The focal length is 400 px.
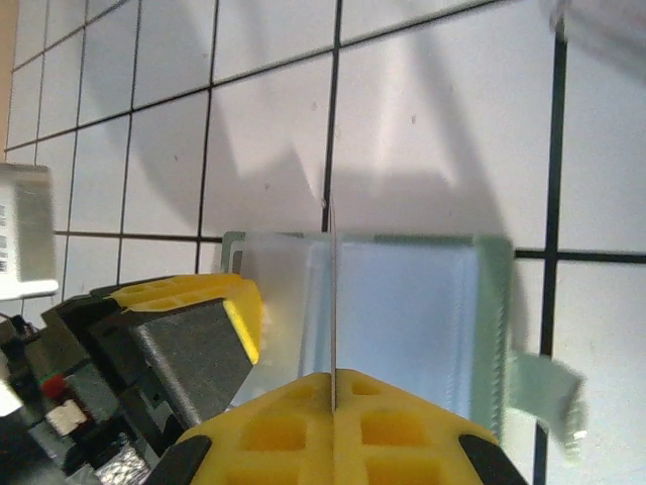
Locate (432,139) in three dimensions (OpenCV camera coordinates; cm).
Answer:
(4.7, -4.5, 16.9)

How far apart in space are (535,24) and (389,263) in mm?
107

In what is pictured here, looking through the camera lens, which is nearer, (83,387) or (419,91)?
(83,387)

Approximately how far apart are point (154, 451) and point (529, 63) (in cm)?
20.6

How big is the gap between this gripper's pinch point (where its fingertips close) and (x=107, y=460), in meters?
0.080

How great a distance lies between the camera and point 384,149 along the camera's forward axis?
7.18 inches

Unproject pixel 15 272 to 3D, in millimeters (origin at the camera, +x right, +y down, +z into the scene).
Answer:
(-95, 8, 121)

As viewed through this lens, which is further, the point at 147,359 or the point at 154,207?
the point at 154,207

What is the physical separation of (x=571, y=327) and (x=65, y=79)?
1.576ft

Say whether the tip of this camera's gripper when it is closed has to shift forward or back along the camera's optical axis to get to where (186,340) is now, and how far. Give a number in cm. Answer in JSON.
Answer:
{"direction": "forward", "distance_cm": 6.2}

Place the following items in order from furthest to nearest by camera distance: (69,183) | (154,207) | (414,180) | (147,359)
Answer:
(69,183)
(154,207)
(414,180)
(147,359)

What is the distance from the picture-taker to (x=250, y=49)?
240 mm

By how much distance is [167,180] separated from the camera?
283 millimetres

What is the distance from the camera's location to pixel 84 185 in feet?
1.186

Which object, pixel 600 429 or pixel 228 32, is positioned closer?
pixel 600 429

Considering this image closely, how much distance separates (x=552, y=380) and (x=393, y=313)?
0.063 metres

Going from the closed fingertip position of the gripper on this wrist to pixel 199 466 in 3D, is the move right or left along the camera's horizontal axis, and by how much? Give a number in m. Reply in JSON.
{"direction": "left", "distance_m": 0.020}

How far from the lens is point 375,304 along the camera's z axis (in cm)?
17.8

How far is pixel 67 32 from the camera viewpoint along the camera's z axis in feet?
1.328

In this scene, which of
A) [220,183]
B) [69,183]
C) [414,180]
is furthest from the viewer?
[69,183]

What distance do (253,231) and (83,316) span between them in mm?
96

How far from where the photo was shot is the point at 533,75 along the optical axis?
0.483ft

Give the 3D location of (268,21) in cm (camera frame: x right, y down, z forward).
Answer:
(-3.1, -13.2, 23.2)

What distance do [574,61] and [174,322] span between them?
0.174 metres

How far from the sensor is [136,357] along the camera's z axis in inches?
5.77

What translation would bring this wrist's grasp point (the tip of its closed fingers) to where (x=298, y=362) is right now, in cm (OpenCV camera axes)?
(-1.4, 2.3, 10.6)

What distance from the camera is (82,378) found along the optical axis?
121 millimetres
